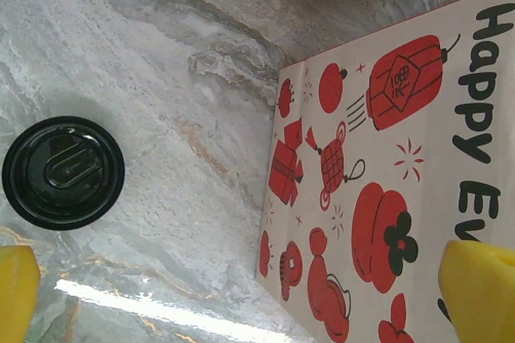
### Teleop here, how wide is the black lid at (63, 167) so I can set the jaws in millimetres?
89

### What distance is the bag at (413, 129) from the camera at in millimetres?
202

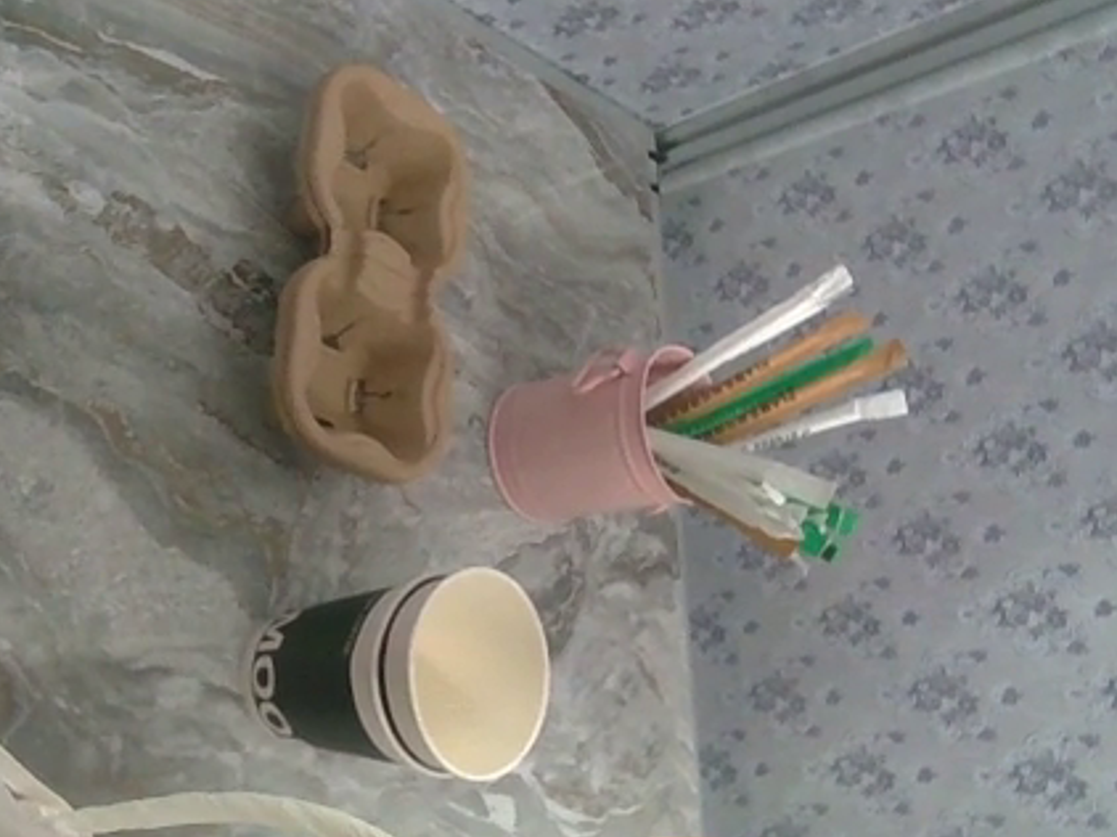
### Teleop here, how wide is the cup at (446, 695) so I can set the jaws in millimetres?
75

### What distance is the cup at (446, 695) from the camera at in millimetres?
491

